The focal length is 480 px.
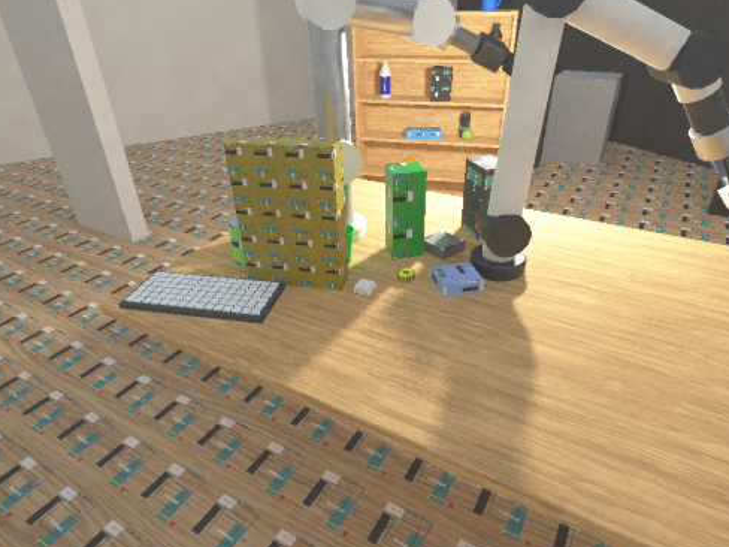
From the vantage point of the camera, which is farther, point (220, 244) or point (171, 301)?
point (220, 244)

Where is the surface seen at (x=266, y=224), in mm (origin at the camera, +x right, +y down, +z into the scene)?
(-192, -95, 949)

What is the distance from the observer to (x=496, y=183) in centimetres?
93.7

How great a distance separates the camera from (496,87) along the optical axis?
99.65 inches

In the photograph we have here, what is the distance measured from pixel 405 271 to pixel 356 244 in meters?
0.188

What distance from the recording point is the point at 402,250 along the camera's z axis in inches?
42.90

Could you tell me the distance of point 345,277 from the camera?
101.0cm

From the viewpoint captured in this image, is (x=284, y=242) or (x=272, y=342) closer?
(x=272, y=342)

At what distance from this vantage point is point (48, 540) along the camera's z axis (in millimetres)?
1199

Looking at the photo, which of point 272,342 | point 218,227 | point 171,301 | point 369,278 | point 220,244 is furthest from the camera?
point 218,227

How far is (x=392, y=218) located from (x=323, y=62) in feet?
1.140

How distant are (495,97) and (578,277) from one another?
182.7cm

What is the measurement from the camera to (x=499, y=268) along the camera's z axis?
98.5 centimetres

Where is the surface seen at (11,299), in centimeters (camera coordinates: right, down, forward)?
(-158.1, 11.7, 216.4)

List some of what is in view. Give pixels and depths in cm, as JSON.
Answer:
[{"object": "keyboard", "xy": [205, 296], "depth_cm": 95.8}, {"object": "box", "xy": [290, 208], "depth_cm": 91.8}]

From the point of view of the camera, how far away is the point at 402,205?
1.034 m

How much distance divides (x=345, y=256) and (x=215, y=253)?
1.154ft

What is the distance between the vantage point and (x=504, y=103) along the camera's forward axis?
7.926 feet
